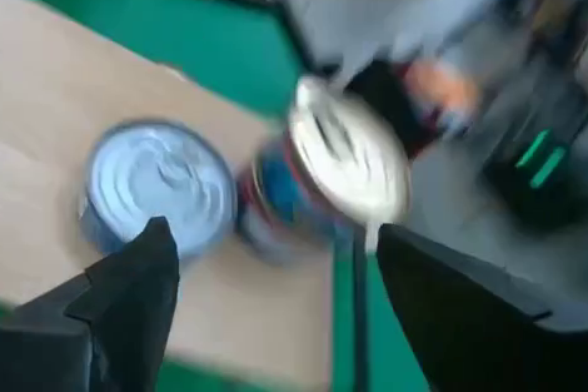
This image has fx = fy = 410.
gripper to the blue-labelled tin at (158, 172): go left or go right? left
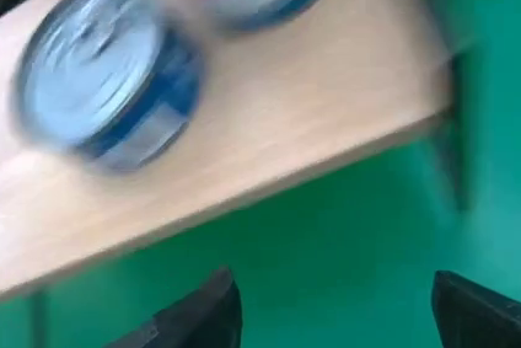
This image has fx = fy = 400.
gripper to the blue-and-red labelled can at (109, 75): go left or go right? left
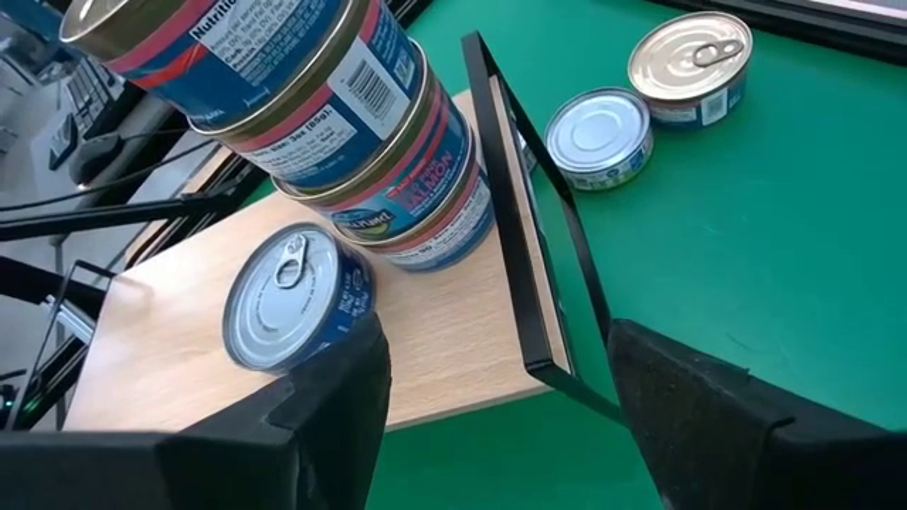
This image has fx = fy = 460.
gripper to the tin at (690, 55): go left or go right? right
